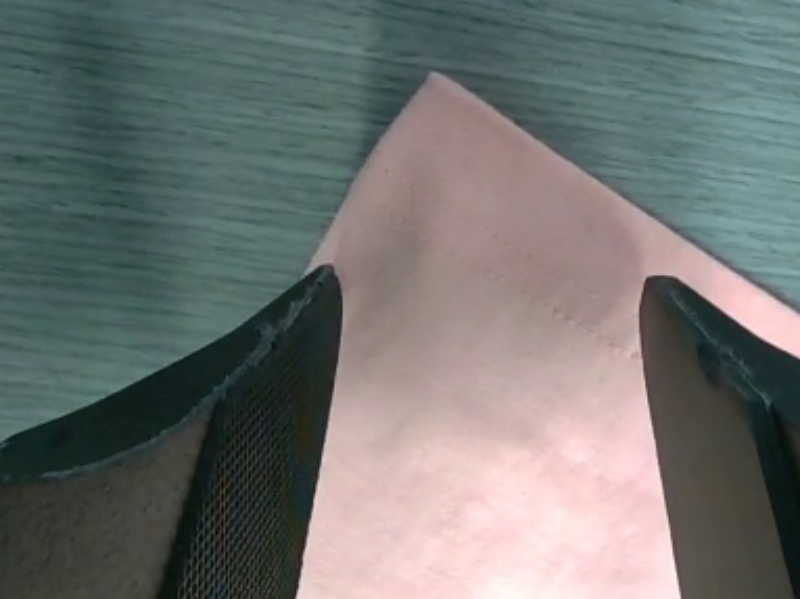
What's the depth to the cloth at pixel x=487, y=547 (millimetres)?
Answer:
169 mm.
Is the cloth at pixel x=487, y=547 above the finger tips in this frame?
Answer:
No.
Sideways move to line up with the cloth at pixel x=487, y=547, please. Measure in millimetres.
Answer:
3 mm left.
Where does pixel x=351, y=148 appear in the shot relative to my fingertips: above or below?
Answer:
Above.
